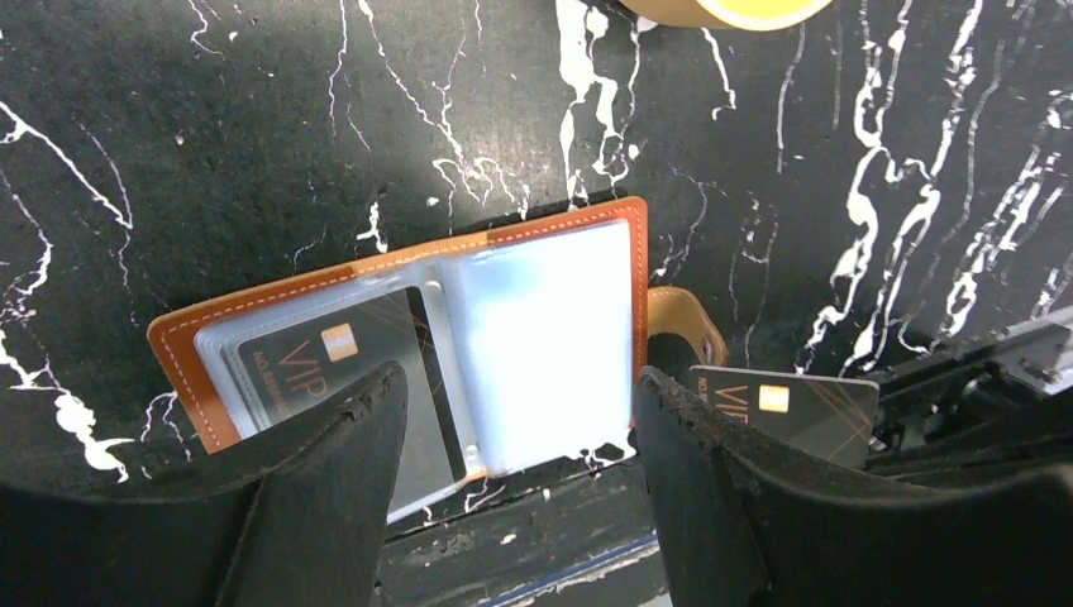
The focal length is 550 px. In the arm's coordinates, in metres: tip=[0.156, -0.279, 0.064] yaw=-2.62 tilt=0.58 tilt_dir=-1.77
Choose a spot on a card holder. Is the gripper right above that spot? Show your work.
Card holder: pixel (511, 302)
Spot straight below the gripper: (474, 316)
Gap right in the image ~ 0.013 m
Gap up in the image ~ 0.004 m
Image right, in the arm's axes = (cos(yaw), sin(yaw)) = (cos(-2.62), sin(-2.62)) = (-0.867, -0.498)
Image up, in the arm's axes = (-sin(yaw), cos(yaw)) = (0.498, -0.867)
Move = gap right * image right + gap up * image up = 0.013 * (-0.867, -0.498) + 0.004 * (0.498, -0.867) = (-0.009, -0.010) m
Target = tip + move = (0.156, -0.279) + (-0.009, -0.010) = (0.147, -0.289) m
Distance to move = sqrt((-0.009)**2 + (-0.010)**2) = 0.013 m
Lined up (within 0.02 m)? 0.013 < 0.02, so yes
